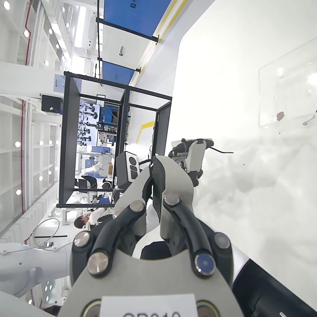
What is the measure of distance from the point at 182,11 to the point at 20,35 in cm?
368.2

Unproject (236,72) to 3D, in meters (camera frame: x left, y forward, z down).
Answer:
(-0.170, 0.312, -0.188)

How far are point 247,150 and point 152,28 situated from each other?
300.9 cm

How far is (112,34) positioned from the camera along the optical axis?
2.56 meters

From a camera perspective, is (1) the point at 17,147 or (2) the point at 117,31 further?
(1) the point at 17,147

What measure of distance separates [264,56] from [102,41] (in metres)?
3.54

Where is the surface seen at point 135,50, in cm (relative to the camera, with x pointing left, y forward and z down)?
(49.8, 296.9, -226.5)

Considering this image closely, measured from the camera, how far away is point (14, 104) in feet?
10.34

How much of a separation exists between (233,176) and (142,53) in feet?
11.91

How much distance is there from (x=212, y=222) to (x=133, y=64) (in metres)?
3.99

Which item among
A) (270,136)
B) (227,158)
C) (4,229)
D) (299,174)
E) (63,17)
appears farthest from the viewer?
(63,17)

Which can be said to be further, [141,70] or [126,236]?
[141,70]

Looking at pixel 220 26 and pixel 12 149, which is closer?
pixel 220 26

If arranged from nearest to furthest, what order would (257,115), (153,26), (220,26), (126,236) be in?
(126,236) < (257,115) < (220,26) < (153,26)

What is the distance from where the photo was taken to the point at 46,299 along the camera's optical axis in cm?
376.5

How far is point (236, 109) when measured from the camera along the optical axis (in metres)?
0.31

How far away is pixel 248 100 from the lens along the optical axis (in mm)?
280

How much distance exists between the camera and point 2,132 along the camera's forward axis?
9.689 ft

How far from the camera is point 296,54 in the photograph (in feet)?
0.66

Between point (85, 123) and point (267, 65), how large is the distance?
4027 mm

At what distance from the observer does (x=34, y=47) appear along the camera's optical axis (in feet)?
10.39

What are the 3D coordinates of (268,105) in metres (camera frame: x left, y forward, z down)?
(-0.188, 0.243, -0.091)

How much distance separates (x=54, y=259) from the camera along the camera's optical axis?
15.38 inches
